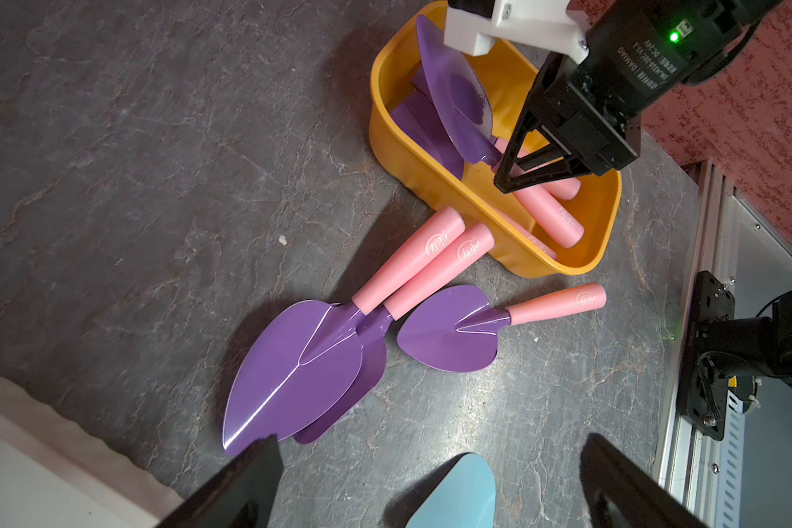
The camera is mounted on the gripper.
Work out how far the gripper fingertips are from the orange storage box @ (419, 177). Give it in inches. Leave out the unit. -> 8
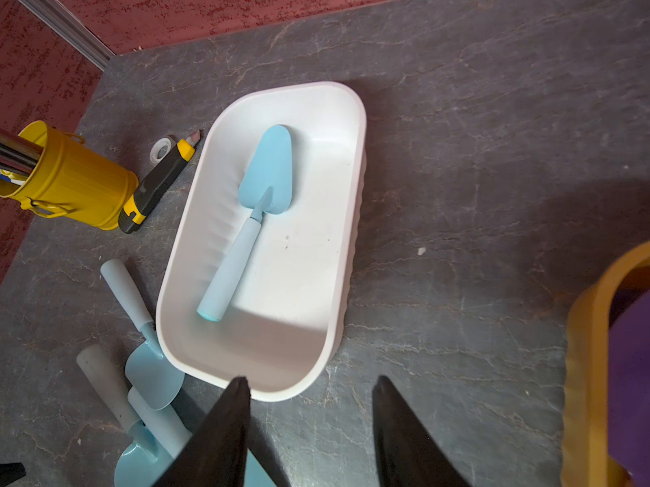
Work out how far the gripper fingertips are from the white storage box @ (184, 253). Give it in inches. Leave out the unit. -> 8
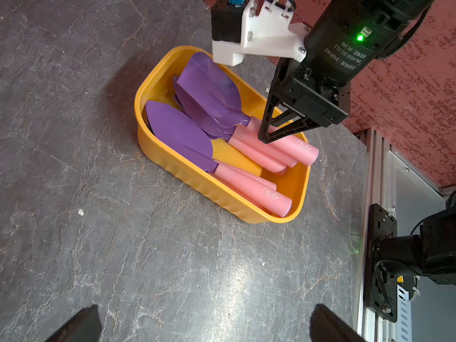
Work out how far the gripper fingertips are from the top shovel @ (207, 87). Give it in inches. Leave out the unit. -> 10
